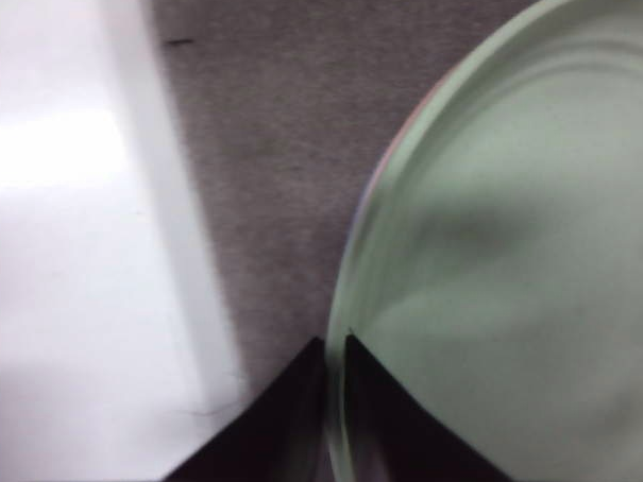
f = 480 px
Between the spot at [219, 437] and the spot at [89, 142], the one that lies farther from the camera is the spot at [89, 142].
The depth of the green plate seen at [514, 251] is 16.9 cm.
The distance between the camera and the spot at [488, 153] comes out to 15.6 cm.
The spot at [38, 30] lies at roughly 16.1 cm from the camera.
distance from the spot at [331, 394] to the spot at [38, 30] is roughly 15.1 cm
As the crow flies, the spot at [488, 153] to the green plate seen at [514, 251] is 3.7 cm.
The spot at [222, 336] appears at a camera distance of 17.8 cm.
